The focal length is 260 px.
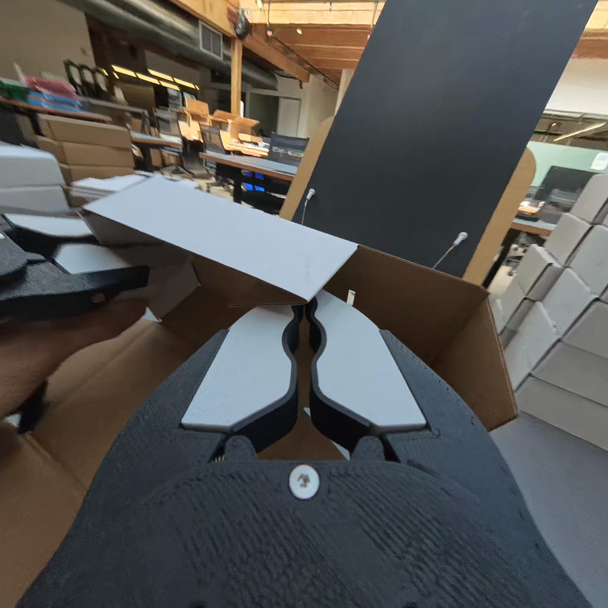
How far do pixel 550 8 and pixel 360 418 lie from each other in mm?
593

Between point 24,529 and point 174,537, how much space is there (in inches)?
6.70

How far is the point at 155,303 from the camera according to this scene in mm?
211

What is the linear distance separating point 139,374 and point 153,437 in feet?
0.576

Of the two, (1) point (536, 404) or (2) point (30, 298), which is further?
(1) point (536, 404)

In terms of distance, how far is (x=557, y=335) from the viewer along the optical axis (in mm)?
278

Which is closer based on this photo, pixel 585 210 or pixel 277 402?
pixel 277 402

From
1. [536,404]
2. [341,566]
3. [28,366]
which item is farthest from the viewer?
[536,404]

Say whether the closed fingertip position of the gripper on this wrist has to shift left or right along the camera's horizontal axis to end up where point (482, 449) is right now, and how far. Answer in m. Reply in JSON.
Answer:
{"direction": "right", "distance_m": 0.041}

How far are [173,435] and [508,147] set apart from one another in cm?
48.1

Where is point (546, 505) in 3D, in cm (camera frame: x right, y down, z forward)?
(21.7, 18.0, 22.8)

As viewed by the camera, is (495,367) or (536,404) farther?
(536,404)

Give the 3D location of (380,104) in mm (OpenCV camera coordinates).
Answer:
(124, -323, 413)

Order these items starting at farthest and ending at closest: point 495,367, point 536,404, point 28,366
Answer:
point 536,404, point 495,367, point 28,366

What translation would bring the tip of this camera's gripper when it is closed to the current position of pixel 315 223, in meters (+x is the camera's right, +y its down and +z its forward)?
(0.020, -0.131, 0.294)

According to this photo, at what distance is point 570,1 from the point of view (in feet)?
1.089

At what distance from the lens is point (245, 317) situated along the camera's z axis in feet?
0.336

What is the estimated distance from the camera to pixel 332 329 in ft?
0.315

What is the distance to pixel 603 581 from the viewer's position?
7.40 inches

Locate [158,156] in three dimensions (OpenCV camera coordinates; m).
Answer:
(-2.823, -2.860, 4.960)

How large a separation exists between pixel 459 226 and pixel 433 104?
195mm

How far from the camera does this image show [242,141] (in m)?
4.677

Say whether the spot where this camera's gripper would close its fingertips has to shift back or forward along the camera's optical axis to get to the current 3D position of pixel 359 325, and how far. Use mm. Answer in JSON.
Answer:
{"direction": "back", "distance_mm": 46}

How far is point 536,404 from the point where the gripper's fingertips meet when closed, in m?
0.351

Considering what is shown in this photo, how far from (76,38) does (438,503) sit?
8.254 metres

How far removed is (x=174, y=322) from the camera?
0.244 metres

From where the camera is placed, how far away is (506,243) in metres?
1.480
